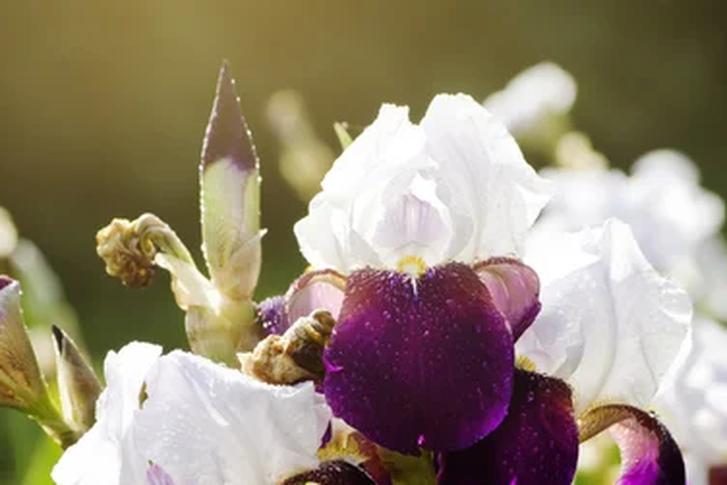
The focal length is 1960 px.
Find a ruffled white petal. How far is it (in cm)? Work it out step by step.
Position in the image: (422, 192)
Endpoints: (294, 230), (526, 165)
Apparent span = √((526 − 294)² + (230 − 165)²) = 241 px
True span ≈ 7.0 cm
Distance = focal length × true span / apparent span = 1960 × 7.0 / 241 = 56.9 cm
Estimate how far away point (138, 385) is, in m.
0.547
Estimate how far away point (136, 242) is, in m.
0.601
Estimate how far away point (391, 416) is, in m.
0.525
